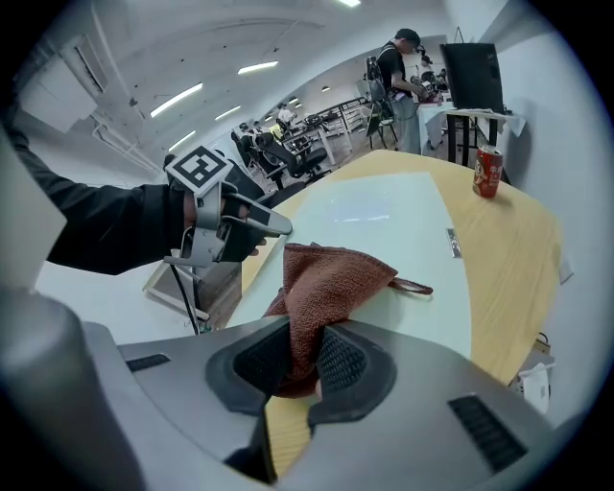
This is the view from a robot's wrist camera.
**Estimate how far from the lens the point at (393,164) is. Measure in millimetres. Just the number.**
361

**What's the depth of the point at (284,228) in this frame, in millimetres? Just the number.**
226

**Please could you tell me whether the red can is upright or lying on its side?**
Upright

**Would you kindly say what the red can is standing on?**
The wooden table

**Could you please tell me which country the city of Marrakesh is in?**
Marrakesh is in Morocco.

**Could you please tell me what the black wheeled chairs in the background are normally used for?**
Sitting on

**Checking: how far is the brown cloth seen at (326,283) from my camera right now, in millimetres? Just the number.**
90

